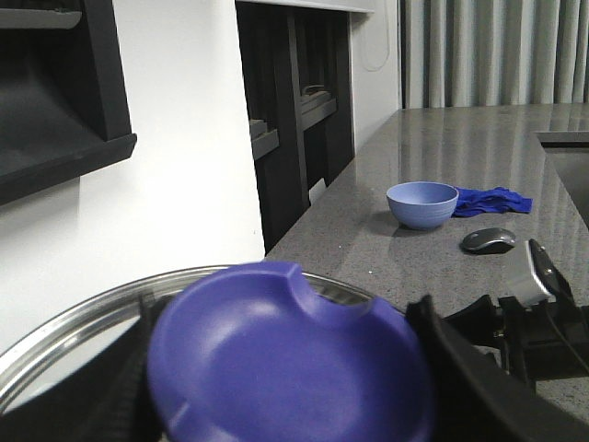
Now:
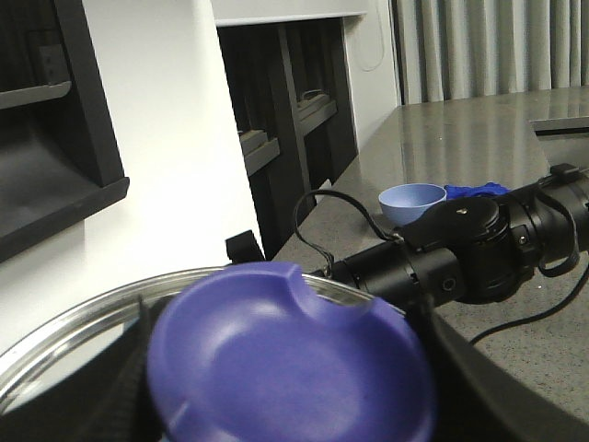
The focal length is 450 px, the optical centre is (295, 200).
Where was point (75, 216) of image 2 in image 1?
[74, 169]
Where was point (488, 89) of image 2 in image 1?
[490, 99]
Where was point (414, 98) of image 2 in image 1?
[415, 102]
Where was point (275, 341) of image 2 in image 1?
moved
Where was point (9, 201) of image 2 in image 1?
out of view
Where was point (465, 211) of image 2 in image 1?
moved
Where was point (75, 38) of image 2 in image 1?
out of view
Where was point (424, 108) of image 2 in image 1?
[425, 113]
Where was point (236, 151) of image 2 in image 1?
[243, 129]
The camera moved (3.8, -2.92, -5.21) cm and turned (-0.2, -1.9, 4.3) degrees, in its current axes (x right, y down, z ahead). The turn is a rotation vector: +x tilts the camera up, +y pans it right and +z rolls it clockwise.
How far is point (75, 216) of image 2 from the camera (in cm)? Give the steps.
In image 1: (74, 169)
Lens distortion: small
Corrected for the turn = (74, 169) rotated by (0.2, 1.9, -4.3) degrees = (90, 184)
Shift in y = 184 - 216 = -32 px
Pixels from centre = 184 - 200 = -16 px
Depth = (focal length * move down - pixels from centre * move ahead) / shift = (450 * (-2.92) - (-16) * (-5.21)) / (-32) = (-1314 - 83.36) / (-32) = -1397.36 / (-32) = 43.7 cm
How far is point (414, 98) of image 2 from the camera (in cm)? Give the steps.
In image 1: (415, 102)
Lens distortion: small
Corrected for the turn = (415, 102) rotated by (0.2, 1.9, -4.3) degrees = (423, 90)
Shift in x = 423 - 414 = 9 px, too small to triangulate
Depth: about 259.5 cm
